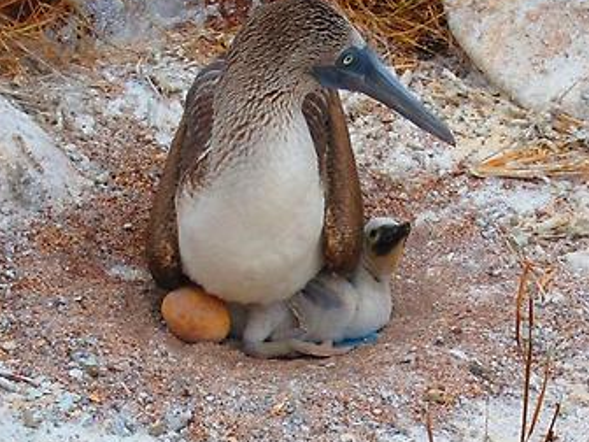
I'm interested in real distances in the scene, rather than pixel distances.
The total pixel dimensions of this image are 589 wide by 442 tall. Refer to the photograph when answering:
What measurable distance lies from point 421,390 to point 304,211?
0.68m

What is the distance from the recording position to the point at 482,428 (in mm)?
3942

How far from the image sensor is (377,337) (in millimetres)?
4702

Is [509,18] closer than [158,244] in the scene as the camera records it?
No

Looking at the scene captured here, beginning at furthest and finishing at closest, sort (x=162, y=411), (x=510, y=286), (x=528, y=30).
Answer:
(x=528, y=30) → (x=510, y=286) → (x=162, y=411)

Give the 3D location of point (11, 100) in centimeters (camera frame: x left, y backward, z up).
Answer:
(95, -545, 40)

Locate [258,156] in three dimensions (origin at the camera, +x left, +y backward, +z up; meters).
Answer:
(0.10, -4.39, 0.18)

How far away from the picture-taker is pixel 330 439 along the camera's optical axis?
12.7ft

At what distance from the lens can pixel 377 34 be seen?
6.12 metres

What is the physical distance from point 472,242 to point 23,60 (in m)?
1.78

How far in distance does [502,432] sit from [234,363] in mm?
852

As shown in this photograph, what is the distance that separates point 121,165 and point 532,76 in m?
1.55

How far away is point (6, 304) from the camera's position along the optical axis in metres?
4.47

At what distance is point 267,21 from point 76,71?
1390 millimetres

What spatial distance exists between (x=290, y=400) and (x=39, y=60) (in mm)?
2138

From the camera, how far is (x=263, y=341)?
4712 mm

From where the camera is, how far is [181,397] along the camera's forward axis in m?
4.08

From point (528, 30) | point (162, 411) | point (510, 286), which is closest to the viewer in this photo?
point (162, 411)

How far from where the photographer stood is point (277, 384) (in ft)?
13.7

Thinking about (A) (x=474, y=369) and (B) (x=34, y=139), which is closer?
(A) (x=474, y=369)

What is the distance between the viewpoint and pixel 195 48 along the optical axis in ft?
19.5

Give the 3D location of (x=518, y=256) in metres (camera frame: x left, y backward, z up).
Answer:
(-0.71, -4.94, -0.11)
